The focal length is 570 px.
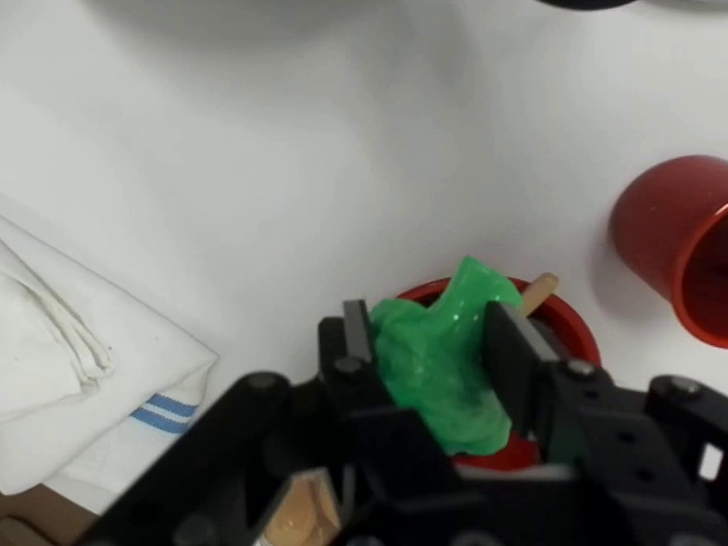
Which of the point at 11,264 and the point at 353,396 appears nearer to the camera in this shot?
the point at 353,396

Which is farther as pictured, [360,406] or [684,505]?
[360,406]

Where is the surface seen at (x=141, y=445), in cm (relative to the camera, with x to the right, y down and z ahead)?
(-16.3, 12.7, 41.0)

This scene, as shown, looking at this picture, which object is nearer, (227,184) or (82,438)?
(227,184)

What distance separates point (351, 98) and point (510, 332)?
21.5 centimetres

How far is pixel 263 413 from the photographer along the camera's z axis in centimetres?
10.8

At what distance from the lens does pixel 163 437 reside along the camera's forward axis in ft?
1.337

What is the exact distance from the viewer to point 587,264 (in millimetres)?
380

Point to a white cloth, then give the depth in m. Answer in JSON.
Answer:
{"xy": [22, 344], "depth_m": 0.356}

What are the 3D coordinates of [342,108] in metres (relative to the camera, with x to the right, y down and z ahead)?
(-0.013, -0.095, 0.329)

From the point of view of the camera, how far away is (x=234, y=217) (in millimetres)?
353

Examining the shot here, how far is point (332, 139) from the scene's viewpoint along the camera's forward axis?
0.336 metres

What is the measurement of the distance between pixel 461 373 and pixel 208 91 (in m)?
0.239

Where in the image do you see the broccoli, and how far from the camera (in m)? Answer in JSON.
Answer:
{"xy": [437, 360], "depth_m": 0.153}

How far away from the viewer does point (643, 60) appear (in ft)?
1.082

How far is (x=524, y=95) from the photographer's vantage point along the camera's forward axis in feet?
1.092

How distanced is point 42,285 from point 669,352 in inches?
16.43

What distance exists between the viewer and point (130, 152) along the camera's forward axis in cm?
33.2

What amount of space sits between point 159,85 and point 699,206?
292 mm
